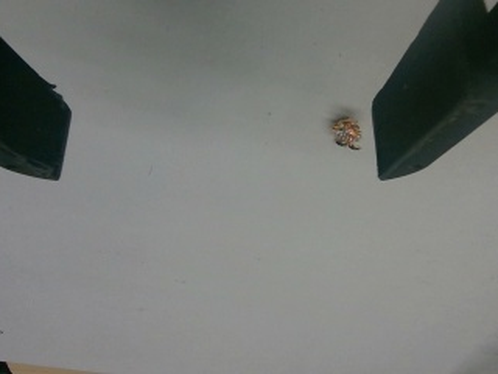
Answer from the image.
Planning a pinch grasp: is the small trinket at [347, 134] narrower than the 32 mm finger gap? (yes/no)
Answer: Yes.
